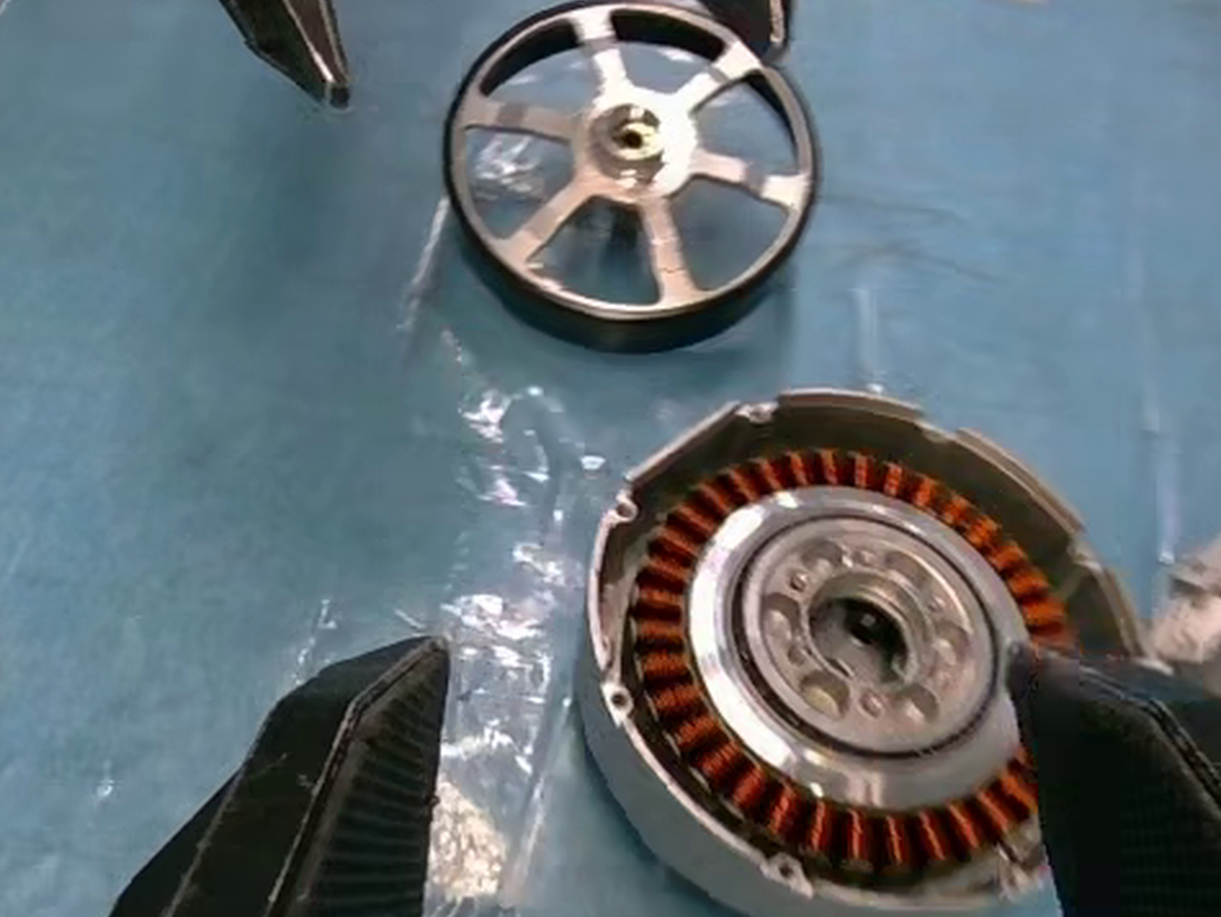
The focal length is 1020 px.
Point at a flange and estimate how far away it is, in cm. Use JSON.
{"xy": [640, 145], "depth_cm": 21.5}
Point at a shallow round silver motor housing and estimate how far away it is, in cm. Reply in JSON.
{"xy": [823, 570], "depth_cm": 16.7}
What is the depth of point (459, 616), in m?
0.185
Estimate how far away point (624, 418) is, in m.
0.215
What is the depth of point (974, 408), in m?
0.233
